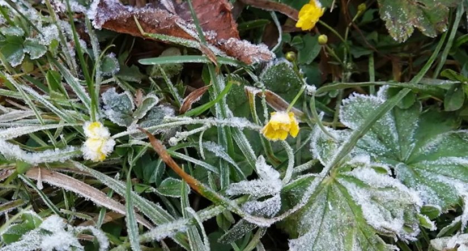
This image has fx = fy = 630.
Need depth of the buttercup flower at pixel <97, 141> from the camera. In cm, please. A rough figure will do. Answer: About 31 centimeters
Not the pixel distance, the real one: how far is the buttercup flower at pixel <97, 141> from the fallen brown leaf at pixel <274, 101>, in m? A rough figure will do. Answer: About 0.10 meters
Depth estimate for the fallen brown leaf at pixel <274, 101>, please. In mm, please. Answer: About 342 millimeters
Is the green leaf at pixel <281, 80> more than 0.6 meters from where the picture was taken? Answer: No
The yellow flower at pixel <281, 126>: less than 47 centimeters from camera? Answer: Yes
